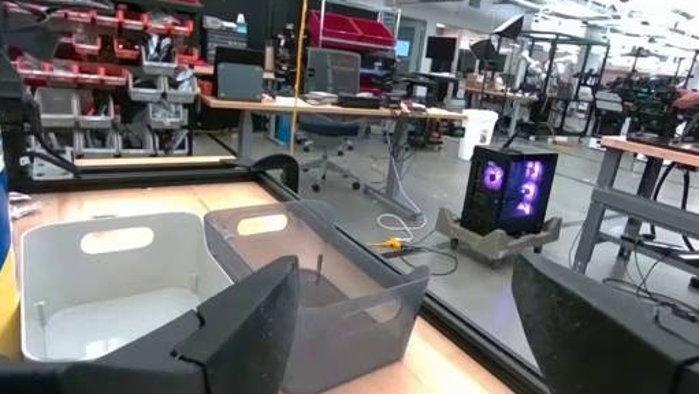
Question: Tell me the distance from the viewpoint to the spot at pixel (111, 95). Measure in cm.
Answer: 188.8

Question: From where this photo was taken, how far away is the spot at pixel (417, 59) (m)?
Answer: 4.713

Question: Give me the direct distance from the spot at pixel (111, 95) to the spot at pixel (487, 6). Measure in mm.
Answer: 4279

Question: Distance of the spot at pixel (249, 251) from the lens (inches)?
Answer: 18.9

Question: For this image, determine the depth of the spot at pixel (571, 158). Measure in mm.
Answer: 4237

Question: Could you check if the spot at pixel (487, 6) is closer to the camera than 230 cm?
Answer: no

